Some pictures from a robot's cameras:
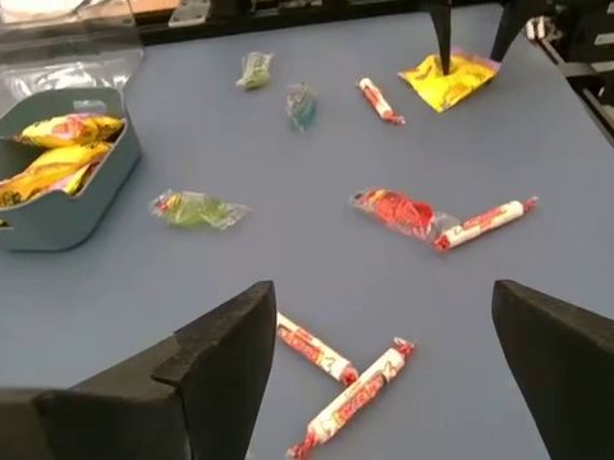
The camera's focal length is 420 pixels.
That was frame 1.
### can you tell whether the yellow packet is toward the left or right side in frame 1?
Left

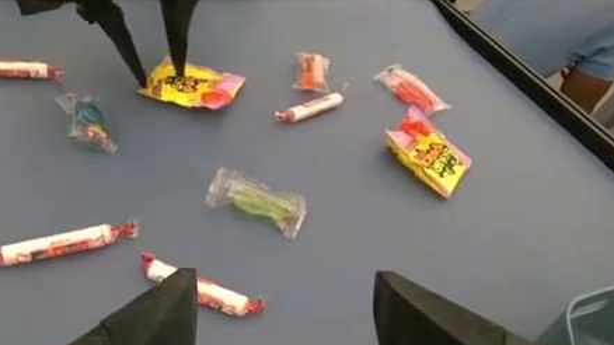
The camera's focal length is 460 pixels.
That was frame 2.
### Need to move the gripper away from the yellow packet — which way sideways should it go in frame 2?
Left

